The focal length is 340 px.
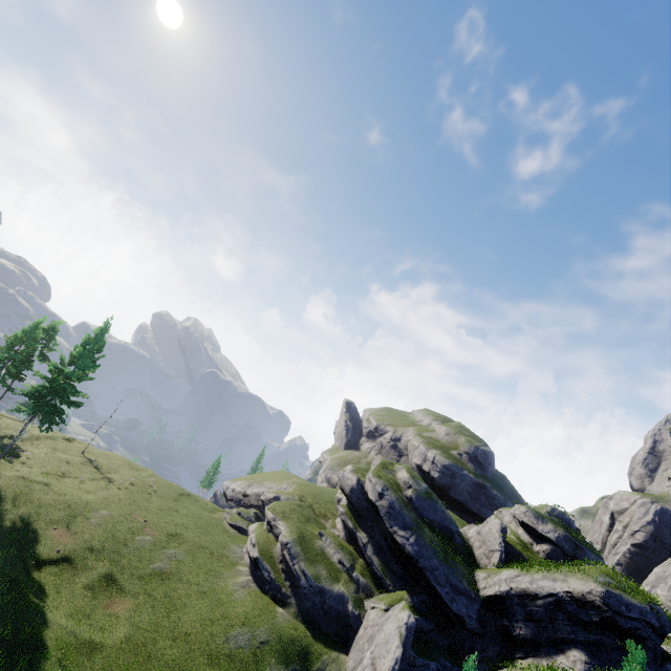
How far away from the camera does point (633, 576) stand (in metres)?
50.3

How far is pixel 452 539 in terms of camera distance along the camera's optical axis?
3288 cm

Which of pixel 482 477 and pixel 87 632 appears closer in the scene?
pixel 87 632

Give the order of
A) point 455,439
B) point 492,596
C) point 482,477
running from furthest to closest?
point 455,439 > point 482,477 > point 492,596

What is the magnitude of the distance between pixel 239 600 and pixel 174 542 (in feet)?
30.0

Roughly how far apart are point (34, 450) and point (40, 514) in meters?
16.4

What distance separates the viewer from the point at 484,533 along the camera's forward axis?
34.0 meters

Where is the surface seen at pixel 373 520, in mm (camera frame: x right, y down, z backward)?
(4046, 19563, -35469)

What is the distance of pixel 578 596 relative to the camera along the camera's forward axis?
23672 millimetres

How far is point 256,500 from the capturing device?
165ft

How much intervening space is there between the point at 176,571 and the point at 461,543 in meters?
26.8

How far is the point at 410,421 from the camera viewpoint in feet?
244

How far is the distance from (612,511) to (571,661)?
1819 inches

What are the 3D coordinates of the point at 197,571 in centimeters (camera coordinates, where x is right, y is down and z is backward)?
(-1237, 2122, -3011)

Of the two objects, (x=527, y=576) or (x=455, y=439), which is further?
(x=455, y=439)

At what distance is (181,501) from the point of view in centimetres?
4312

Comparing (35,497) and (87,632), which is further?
(35,497)

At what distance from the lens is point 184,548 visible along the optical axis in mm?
32438

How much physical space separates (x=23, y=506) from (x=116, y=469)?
18.6 meters

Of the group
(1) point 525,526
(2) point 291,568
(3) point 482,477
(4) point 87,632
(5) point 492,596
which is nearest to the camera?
(4) point 87,632

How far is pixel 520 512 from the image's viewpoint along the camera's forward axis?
36.2 m

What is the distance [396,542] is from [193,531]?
21.5 m

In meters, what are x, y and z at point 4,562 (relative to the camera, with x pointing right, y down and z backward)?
(-20.78, 14.26, -21.08)
